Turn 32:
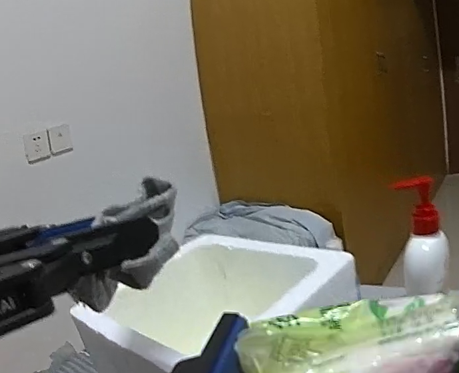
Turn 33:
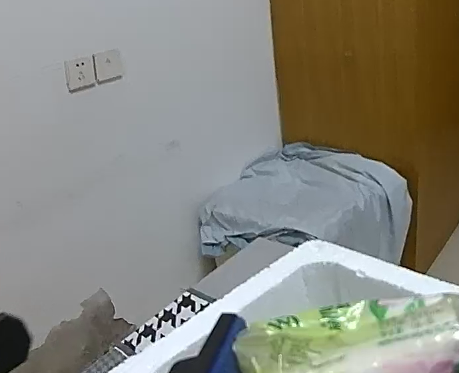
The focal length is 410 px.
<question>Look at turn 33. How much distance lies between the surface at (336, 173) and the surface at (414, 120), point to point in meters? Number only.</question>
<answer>0.33</answer>
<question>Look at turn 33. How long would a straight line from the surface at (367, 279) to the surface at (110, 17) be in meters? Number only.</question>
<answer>1.08</answer>
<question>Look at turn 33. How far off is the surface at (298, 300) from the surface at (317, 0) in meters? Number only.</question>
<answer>1.33</answer>
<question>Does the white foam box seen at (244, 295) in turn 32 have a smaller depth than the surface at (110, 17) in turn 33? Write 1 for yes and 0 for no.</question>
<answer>1</answer>
